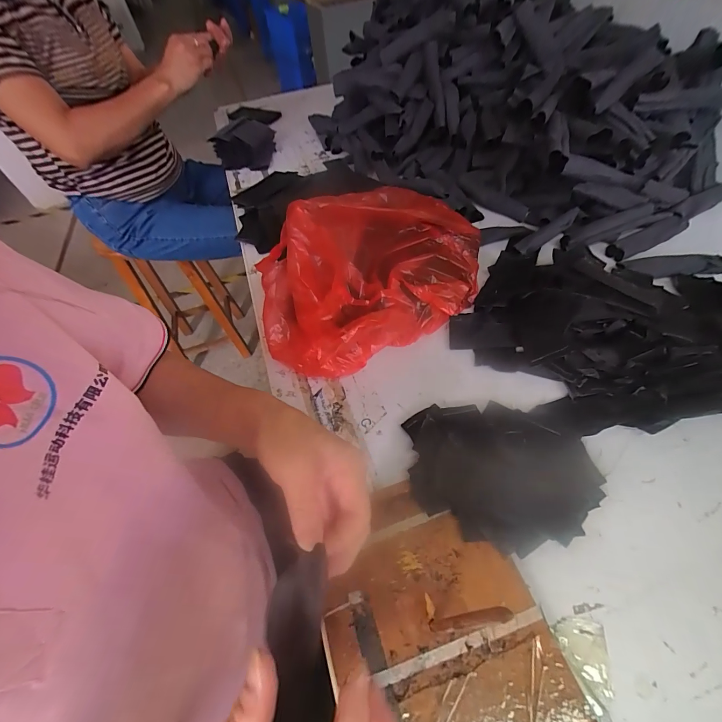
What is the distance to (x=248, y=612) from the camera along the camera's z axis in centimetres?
28.2

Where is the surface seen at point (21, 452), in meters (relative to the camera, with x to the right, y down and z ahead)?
(-0.171, 0.046, 0.172)

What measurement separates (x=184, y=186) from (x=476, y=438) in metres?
1.03

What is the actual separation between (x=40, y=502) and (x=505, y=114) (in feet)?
2.79

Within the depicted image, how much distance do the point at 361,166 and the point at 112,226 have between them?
0.66 m

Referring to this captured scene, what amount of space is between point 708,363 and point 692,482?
130mm

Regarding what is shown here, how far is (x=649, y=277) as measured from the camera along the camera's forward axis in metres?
0.50

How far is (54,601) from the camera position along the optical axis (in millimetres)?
172

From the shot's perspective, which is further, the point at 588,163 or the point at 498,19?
the point at 498,19

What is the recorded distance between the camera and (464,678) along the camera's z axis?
0.27 m

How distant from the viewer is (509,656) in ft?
0.90

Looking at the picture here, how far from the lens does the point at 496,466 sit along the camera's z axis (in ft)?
1.16

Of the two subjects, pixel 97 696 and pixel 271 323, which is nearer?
pixel 97 696

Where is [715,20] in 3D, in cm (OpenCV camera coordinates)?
(61.2, -58.7, 58.1)

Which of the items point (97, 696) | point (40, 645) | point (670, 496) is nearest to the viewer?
point (40, 645)

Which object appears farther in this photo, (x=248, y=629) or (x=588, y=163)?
(x=588, y=163)

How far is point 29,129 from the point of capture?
654mm

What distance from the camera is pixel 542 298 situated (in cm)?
44.9

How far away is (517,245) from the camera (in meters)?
0.56

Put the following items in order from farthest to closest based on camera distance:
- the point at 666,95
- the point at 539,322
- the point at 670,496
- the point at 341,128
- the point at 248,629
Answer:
the point at 341,128 > the point at 666,95 > the point at 539,322 > the point at 670,496 > the point at 248,629

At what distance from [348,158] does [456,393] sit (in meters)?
0.71

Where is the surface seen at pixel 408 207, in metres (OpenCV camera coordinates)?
(0.067, -0.215, 0.475)

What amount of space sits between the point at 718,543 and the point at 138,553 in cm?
48.9
